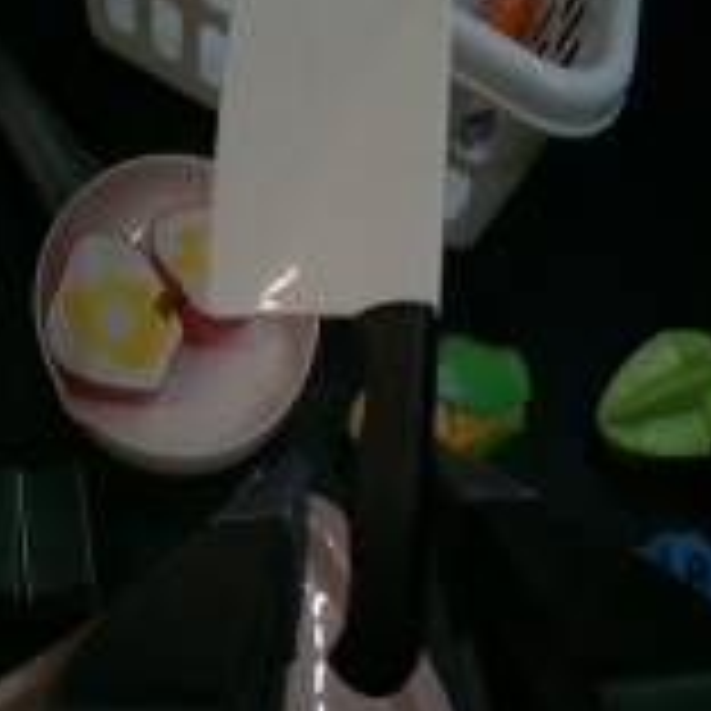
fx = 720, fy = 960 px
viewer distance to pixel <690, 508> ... 35.0 cm
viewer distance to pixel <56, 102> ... 36.1 cm
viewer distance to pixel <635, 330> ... 39.5 cm
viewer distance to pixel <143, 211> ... 32.3 cm
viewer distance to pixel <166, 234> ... 30.9 cm
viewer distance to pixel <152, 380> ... 28.5 cm
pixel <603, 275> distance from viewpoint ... 40.8 cm
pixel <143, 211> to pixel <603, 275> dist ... 25.0 cm
